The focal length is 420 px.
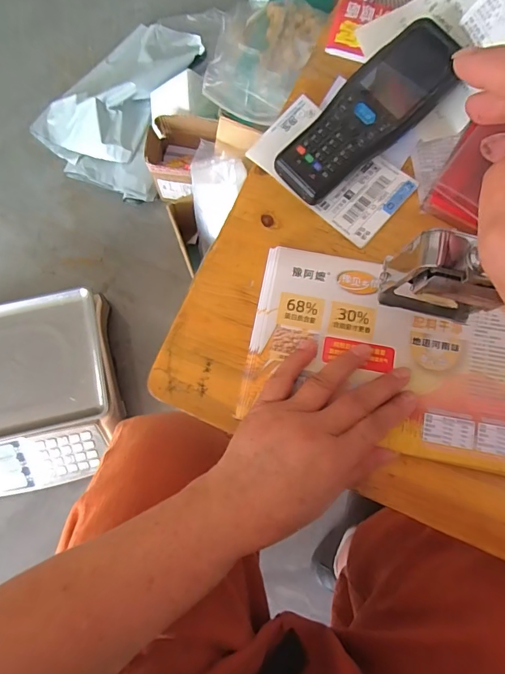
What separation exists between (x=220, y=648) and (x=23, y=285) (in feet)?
2.61

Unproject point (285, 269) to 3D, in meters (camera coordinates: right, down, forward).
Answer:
(0.026, -0.054, 0.333)

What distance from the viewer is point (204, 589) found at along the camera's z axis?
0.26 metres

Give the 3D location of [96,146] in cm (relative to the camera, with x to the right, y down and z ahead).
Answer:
(-33.4, -40.8, 89.8)

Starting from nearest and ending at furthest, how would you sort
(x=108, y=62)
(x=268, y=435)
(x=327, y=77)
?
(x=268, y=435), (x=327, y=77), (x=108, y=62)

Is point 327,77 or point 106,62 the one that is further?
point 106,62

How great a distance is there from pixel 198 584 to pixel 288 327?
0.601ft

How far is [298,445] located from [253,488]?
40 millimetres

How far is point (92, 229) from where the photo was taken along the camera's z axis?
0.93 meters

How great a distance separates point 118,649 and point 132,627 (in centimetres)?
1.7

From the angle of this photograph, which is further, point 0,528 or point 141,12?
point 141,12

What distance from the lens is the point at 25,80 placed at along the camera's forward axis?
1001 millimetres

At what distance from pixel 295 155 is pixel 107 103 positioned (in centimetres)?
74.0

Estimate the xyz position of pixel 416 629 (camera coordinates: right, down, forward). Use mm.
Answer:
(137, 243, 349)

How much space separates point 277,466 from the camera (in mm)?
267

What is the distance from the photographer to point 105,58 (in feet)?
3.33

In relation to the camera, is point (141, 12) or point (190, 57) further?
point (141, 12)

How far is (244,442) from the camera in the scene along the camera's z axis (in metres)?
0.28

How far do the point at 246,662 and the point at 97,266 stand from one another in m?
0.78

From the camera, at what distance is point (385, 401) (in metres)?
0.29

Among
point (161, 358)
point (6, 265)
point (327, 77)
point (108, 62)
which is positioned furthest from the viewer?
point (108, 62)

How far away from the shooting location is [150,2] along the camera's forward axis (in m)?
1.08

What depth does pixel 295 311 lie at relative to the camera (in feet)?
1.07
